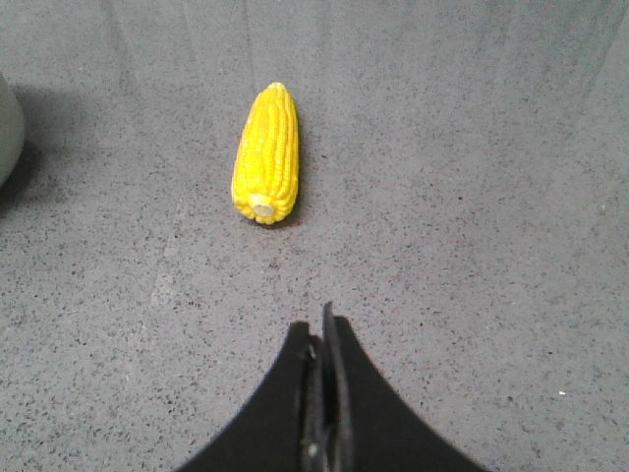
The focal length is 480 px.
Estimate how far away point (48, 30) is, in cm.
62.3
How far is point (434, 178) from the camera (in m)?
0.426
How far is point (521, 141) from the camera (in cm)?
46.1
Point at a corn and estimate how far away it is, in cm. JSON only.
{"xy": [267, 159], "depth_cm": 37.4}
